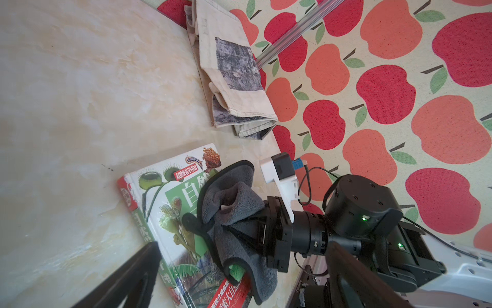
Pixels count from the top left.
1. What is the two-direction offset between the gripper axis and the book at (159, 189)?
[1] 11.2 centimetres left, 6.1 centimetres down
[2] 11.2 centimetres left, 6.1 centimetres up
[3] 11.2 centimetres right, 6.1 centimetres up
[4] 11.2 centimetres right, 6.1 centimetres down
1
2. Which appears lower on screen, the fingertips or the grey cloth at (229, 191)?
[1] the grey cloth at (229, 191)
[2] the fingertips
2
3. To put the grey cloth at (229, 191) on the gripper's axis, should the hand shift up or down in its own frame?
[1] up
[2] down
2
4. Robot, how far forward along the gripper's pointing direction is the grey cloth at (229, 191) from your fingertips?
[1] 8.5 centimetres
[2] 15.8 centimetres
2
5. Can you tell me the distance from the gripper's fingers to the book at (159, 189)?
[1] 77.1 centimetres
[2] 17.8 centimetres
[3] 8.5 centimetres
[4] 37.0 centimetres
2
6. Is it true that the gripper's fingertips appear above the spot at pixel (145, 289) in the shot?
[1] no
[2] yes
2
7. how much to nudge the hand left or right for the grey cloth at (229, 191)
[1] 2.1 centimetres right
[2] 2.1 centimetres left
2
